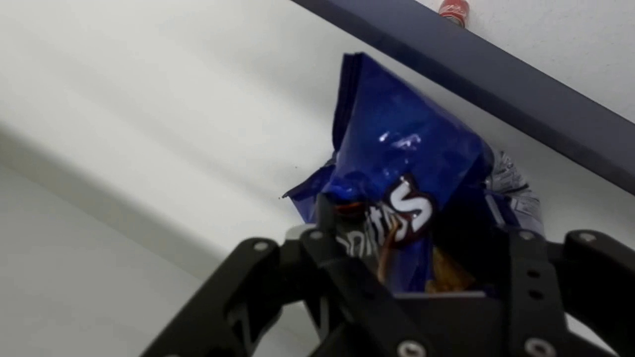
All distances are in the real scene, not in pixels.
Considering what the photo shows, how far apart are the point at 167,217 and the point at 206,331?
27.6 centimetres

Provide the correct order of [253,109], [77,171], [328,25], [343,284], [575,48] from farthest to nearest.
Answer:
[575,48]
[77,171]
[253,109]
[328,25]
[343,284]

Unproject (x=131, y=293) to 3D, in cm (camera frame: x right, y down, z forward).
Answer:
(-18.6, 11.7, 35.5)

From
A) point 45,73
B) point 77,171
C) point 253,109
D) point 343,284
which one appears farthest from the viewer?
point 77,171

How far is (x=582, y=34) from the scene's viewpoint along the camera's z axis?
0.664 metres

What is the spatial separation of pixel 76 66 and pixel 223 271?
0.228 m

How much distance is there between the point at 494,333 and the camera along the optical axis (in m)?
0.081

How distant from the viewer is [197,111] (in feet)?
0.747

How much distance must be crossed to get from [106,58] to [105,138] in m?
0.082

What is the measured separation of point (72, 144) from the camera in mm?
316

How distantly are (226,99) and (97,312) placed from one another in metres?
0.260

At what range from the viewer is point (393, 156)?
14.1 centimetres

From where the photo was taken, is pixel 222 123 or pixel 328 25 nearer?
pixel 328 25

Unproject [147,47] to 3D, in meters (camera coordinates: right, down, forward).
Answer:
(-0.102, -0.074, 0.212)

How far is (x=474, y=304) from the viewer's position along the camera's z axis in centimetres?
9.1

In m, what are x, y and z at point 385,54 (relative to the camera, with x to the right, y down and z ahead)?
(0.028, -0.051, 0.155)

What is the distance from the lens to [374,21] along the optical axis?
0.167 m

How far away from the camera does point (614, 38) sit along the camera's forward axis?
65.0 centimetres

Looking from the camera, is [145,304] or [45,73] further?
[145,304]

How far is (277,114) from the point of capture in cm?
20.1

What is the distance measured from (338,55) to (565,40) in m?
0.715

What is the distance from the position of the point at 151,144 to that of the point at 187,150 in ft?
0.113

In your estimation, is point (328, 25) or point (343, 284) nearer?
point (343, 284)
